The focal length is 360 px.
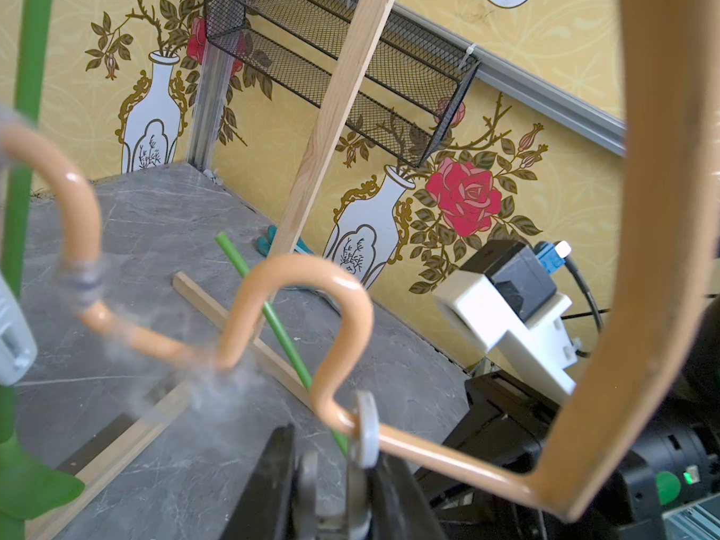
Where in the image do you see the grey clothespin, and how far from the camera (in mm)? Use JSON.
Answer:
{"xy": [364, 427], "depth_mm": 82}

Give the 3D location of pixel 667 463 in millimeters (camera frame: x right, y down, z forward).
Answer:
(132, 78, 175)

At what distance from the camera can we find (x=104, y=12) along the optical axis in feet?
1.490

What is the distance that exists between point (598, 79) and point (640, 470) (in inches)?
19.93

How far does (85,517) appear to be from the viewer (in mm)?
289

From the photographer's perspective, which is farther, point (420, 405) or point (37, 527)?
point (420, 405)

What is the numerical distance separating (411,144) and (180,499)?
55.1cm

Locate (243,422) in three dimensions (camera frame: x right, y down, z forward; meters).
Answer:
(-0.136, 0.163, 0.408)

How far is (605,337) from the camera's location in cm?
7.8

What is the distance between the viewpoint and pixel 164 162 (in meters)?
0.712

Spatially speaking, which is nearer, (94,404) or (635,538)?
(635,538)

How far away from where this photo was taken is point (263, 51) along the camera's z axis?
63.4 centimetres

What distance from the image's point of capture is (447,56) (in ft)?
1.665

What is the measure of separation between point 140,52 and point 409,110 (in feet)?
1.492

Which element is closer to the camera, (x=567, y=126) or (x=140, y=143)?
(x=567, y=126)

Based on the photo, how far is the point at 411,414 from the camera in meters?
0.538

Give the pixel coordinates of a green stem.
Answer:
[27, 104]

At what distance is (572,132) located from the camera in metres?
0.528

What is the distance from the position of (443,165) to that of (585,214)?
21.9 cm

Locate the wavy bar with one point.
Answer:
(297, 280)
